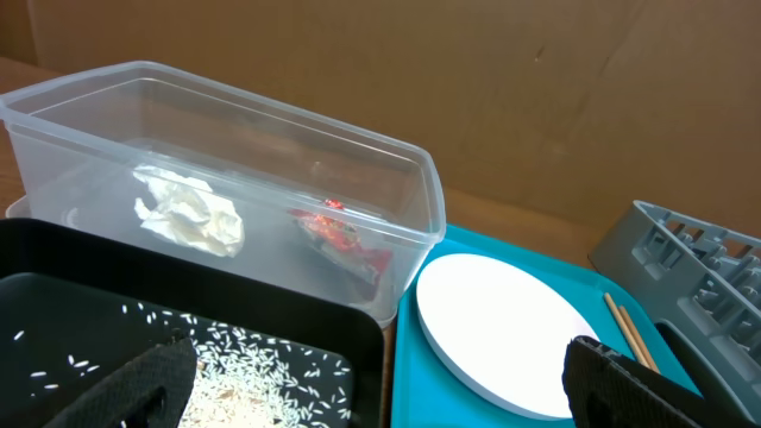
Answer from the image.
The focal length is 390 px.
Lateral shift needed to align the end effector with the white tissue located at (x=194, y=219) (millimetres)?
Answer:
It's 133 millimetres left.
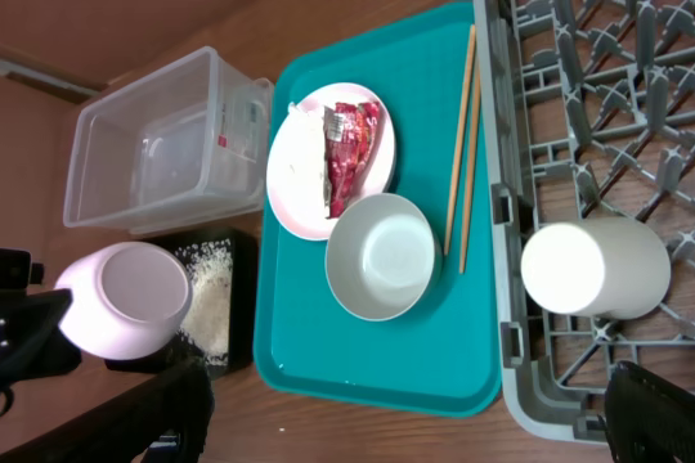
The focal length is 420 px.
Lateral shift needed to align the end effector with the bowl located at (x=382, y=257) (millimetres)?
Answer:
It's 27 millimetres left.
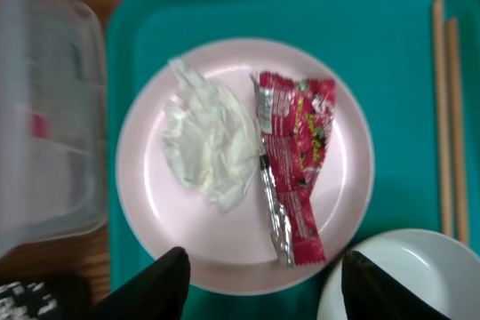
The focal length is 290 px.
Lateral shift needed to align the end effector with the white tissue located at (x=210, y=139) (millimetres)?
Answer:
It's 39 millimetres left.
